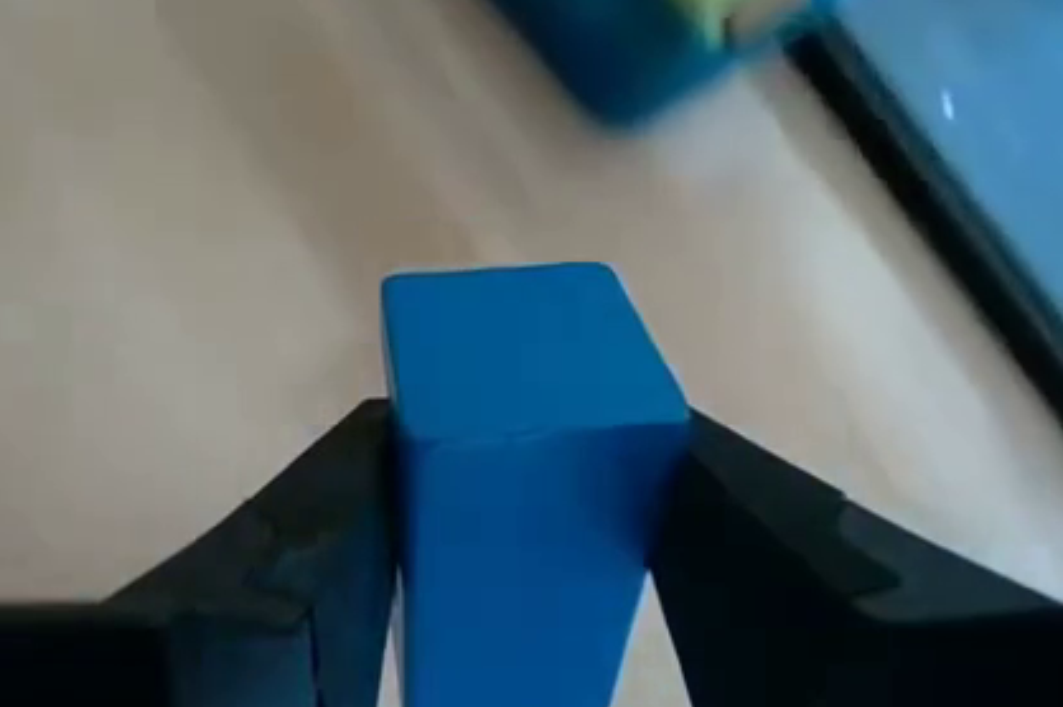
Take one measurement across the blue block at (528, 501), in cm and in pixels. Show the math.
True span ≈ 2.9 cm
Edges: (401, 507), (661, 496)
Span in the image = sqrt((661 - 401)^2 + (507 - 496)^2) = 260 px
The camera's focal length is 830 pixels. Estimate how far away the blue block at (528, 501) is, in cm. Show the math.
Distance = focal length * true span / span in the image = 830 * 2.9 / 260 = 9.3 cm
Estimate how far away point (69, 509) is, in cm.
21.6
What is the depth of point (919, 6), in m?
1.98
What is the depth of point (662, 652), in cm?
26.1
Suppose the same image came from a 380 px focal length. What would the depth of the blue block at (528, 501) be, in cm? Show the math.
Distance = focal length * true span / span in the image = 380 * 2.9 / 260 = 4.2 cm
